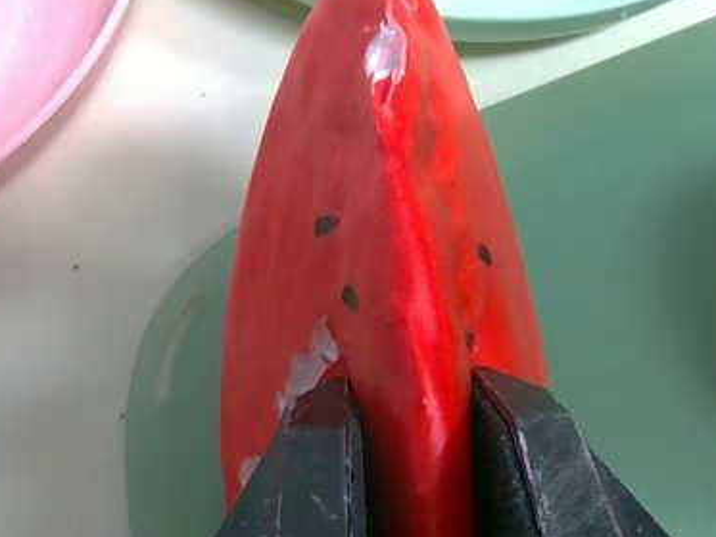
- watermelon wedge pixel: (373,194)
- distant one of the spot at (498,480), the spot at (501,325): spot at (501,325)
